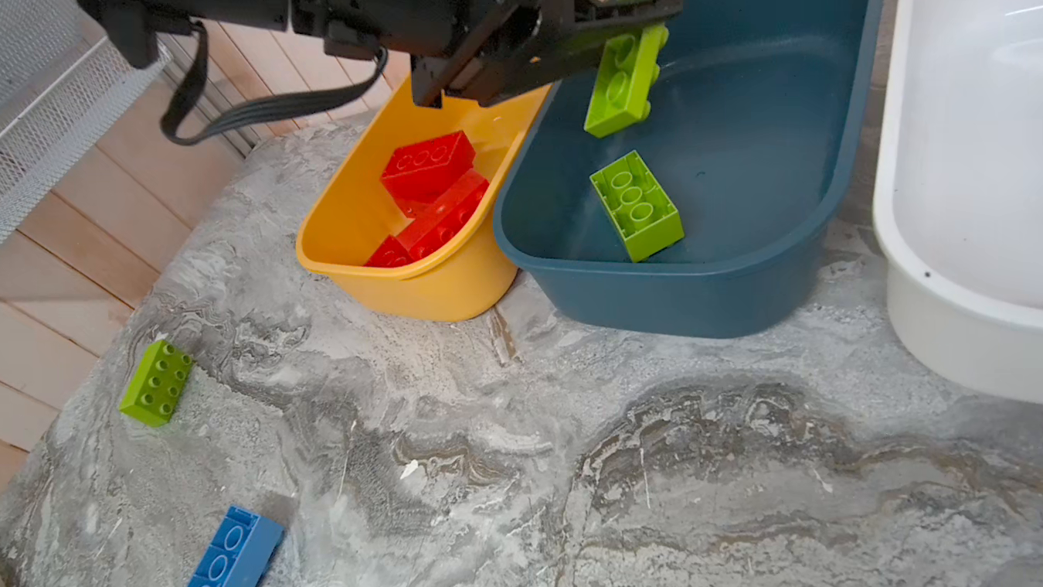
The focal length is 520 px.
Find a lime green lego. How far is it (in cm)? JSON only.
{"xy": [638, 205], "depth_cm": 30.0}
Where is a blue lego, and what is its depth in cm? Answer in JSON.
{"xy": [225, 579], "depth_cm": 29.4}
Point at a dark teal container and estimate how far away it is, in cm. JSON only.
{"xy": [746, 141], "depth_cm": 32.3}
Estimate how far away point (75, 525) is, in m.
0.43
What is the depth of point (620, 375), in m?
0.28
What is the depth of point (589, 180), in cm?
35.1
